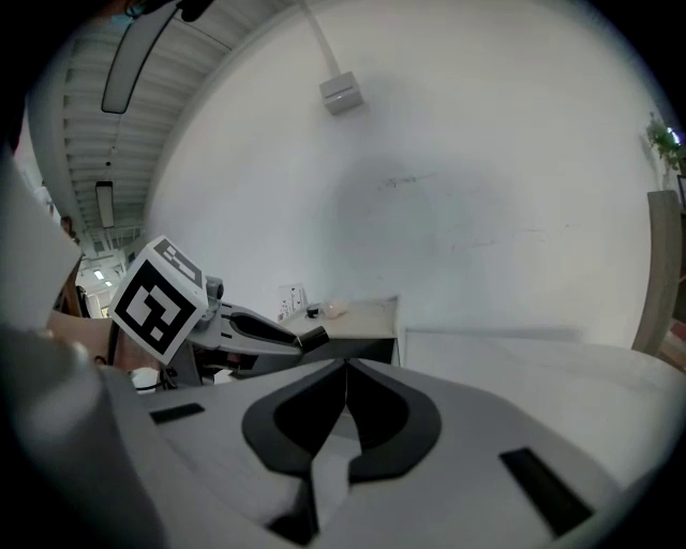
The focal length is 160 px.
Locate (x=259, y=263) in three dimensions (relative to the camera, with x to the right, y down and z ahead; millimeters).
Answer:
(-268, -46, 476)

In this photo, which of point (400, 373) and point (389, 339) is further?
point (389, 339)

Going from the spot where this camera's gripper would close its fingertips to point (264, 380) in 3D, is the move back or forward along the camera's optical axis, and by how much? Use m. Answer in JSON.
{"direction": "back", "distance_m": 0.035}

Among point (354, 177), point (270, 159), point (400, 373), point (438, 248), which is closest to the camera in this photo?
point (400, 373)

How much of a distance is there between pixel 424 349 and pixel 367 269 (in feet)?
0.654

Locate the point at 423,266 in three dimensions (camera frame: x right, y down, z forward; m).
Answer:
(0.158, -0.022, 0.304)

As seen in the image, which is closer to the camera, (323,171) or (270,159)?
(323,171)

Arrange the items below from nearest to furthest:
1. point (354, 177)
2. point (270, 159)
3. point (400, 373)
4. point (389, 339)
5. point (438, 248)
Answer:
point (400, 373) → point (389, 339) → point (438, 248) → point (354, 177) → point (270, 159)

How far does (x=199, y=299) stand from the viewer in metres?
0.092

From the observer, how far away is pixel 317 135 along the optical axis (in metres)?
0.324

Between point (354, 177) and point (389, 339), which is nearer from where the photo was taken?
point (389, 339)

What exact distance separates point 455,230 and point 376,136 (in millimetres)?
256

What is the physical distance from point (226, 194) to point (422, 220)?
25.74 inches

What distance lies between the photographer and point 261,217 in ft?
1.438

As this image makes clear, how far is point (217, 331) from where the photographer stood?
121 millimetres

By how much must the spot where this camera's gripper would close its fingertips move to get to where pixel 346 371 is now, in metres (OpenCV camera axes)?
(0.008, 0.008, -0.009)

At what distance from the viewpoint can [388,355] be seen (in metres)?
0.239

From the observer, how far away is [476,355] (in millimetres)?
220

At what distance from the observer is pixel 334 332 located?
10.27 inches

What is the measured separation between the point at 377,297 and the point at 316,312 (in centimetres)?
13.8

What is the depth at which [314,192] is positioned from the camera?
361 mm

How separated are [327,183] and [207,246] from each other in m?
0.639

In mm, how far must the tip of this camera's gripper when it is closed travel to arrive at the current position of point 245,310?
155

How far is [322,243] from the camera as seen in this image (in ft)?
1.248

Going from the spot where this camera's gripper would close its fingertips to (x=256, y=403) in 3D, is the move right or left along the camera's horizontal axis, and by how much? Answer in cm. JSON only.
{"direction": "left", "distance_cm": 2.9}

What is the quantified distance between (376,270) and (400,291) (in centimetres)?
6.6

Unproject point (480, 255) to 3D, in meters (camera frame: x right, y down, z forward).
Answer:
(0.263, -0.042, 0.258)
